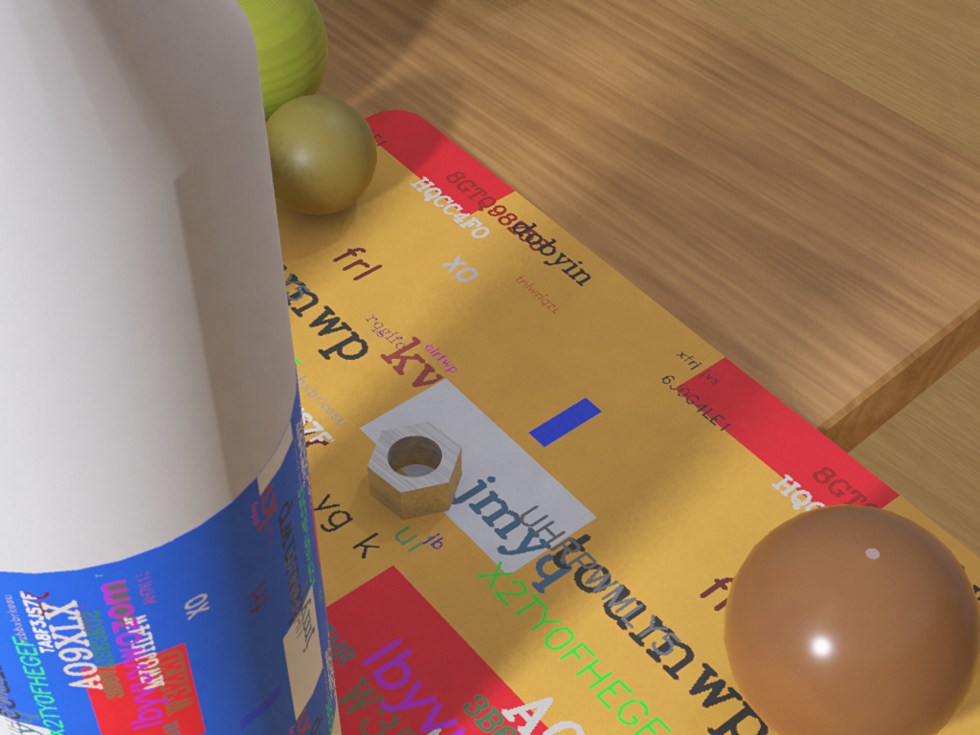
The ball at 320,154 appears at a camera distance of 22.3 inches.
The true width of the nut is 1.1 inches.
